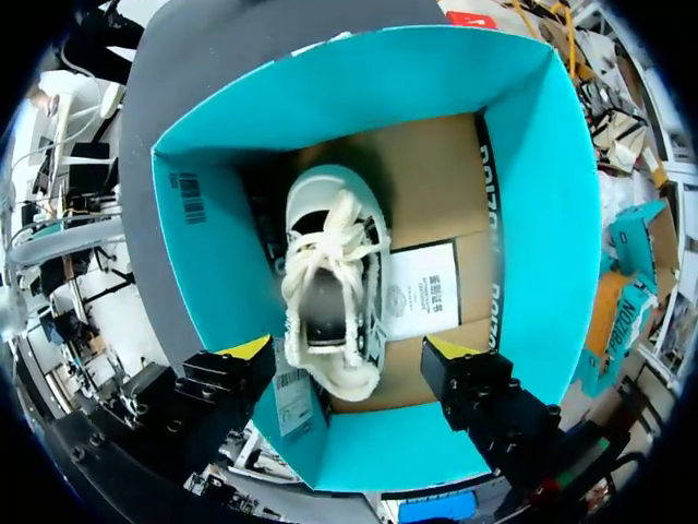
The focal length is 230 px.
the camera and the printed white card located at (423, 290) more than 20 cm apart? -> yes
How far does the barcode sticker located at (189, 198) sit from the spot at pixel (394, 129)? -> approx. 21.1 cm
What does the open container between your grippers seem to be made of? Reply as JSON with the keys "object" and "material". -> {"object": "open box", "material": "cardboard"}
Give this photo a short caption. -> Robot grippers over a boxed white sneaker
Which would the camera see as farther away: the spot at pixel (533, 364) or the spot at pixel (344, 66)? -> the spot at pixel (533, 364)
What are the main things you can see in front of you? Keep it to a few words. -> A shoe, an open box, a printed card and two grippers
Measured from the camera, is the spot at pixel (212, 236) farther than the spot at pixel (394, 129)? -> no
